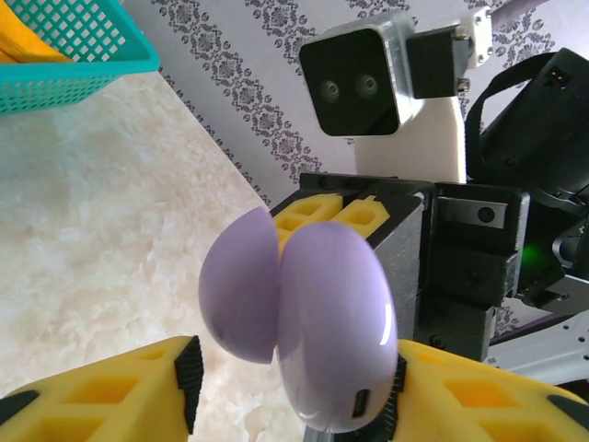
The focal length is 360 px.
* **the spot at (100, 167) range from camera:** 40 cm.
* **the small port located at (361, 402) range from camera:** 7 cm.
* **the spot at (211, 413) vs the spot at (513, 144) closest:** The spot at (513, 144).
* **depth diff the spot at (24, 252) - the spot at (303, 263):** 21 cm.
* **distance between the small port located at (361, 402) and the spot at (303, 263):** 3 cm.
